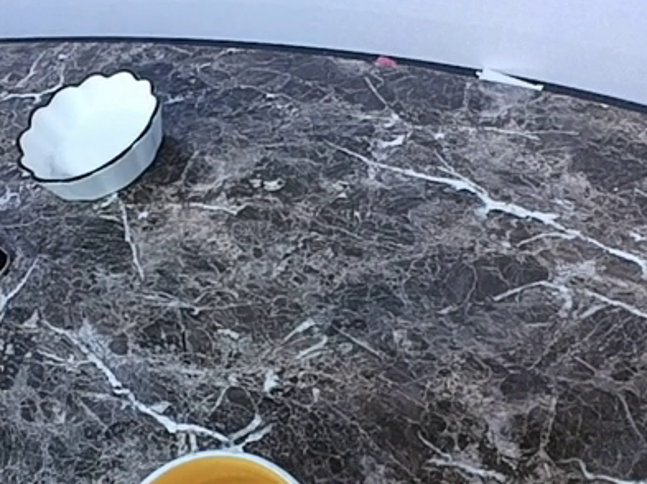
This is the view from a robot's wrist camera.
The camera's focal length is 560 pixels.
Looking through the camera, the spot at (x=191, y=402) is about 35.0 cm away.
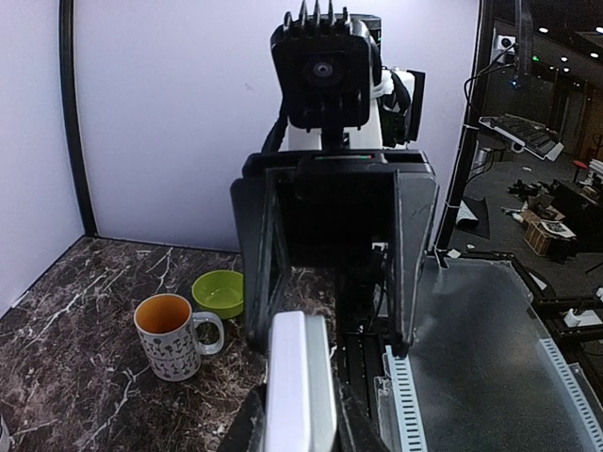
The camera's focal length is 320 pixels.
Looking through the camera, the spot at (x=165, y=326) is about 46.4 cm away.
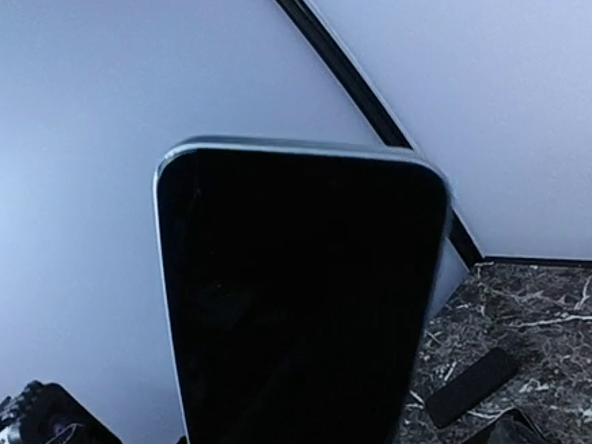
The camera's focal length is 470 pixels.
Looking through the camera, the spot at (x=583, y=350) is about 53.7 cm away.
